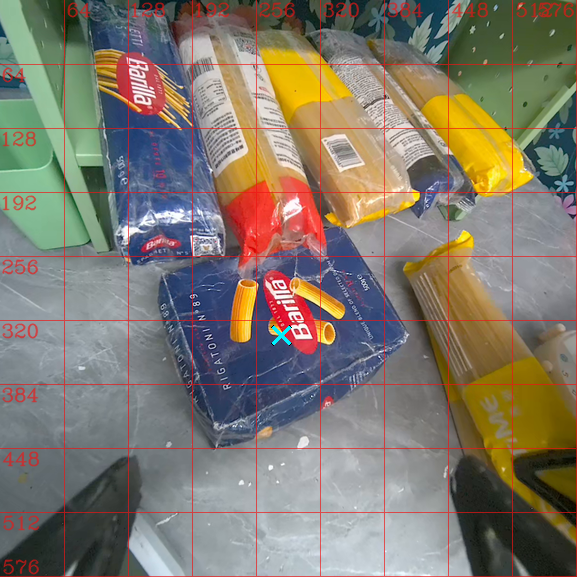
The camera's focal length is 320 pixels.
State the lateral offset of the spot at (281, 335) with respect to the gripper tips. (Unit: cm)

Just about 1.3 centimeters left.

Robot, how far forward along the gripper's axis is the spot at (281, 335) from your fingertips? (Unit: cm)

Approximately 17.8 centimeters.

